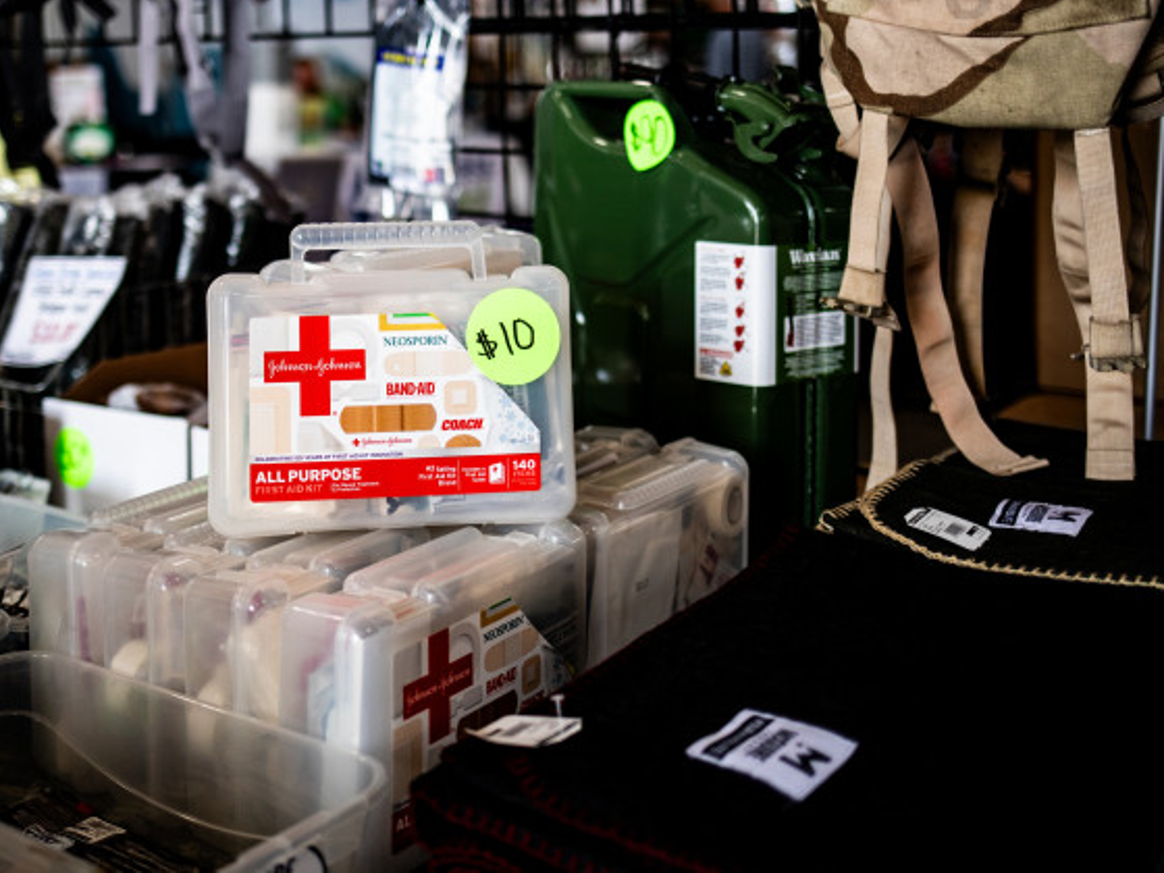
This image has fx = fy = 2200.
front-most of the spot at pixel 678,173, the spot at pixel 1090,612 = spot at pixel 1090,612
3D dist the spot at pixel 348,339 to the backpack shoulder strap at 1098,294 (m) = 0.64
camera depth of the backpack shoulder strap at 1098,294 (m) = 1.79
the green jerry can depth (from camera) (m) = 1.90
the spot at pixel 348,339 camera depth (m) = 1.60
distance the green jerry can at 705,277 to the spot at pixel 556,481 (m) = 0.36
